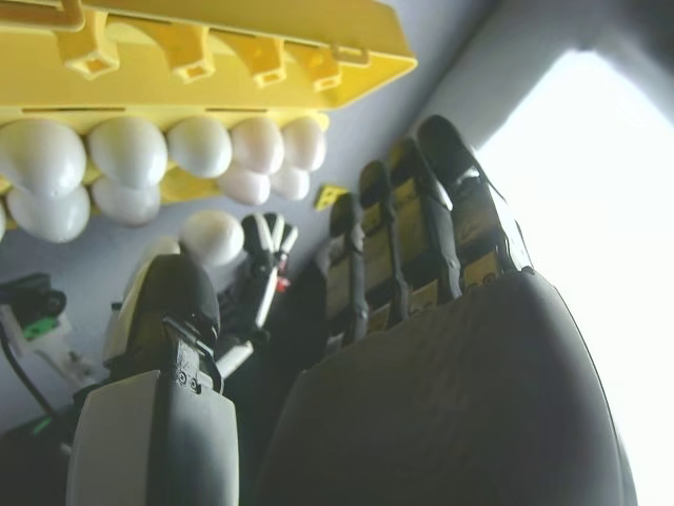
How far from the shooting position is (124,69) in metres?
0.188

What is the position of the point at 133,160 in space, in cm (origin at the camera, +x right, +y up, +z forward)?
(-13.6, 6.4, 20.6)

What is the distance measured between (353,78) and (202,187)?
155mm

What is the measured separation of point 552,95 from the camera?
0.345 meters

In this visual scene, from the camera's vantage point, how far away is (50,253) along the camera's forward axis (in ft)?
0.999

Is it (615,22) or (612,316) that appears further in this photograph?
(612,316)

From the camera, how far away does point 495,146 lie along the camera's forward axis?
1.327 feet

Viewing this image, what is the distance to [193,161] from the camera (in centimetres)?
23.3

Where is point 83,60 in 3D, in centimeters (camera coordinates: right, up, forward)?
(-11.6, 8.7, 14.1)

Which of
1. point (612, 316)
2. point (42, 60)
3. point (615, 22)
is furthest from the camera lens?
point (612, 316)

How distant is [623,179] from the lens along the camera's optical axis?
330mm

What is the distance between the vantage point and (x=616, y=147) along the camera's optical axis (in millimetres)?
322

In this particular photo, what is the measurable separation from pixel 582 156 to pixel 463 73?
16.8 cm

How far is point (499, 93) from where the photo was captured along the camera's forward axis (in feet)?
1.254

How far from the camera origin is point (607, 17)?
29.4cm

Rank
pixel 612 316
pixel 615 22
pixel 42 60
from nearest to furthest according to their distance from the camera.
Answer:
pixel 42 60 → pixel 615 22 → pixel 612 316

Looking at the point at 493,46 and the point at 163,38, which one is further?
the point at 493,46

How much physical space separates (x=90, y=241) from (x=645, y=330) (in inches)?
22.52

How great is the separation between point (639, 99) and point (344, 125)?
0.279 meters

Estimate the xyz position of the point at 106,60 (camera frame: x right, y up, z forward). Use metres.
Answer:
(-0.109, 0.090, 0.147)

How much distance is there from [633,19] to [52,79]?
41.6cm

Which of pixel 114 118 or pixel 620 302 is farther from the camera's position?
pixel 620 302

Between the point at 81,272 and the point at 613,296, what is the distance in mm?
568
